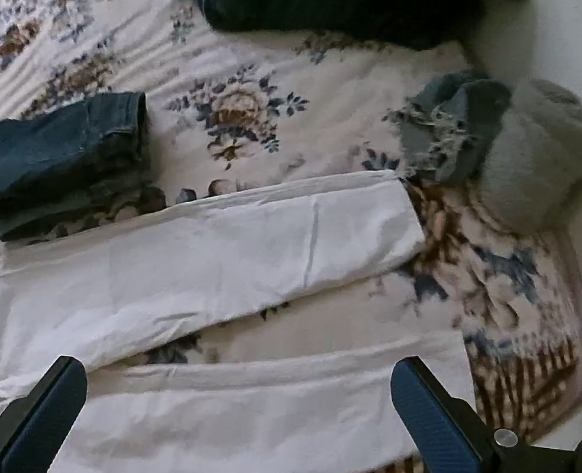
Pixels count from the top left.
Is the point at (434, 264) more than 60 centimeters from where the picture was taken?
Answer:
no
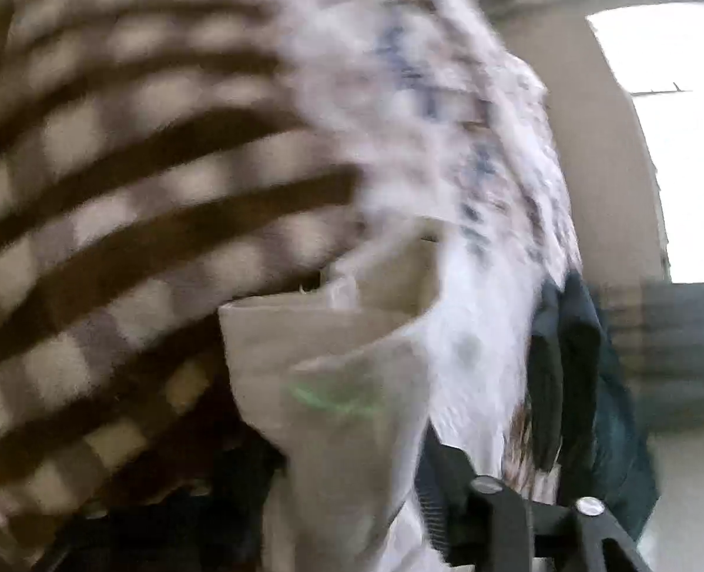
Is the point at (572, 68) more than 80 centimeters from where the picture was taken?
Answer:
yes
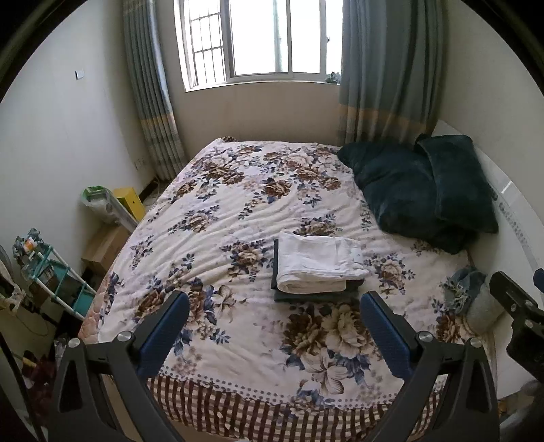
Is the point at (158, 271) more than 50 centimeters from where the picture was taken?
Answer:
yes
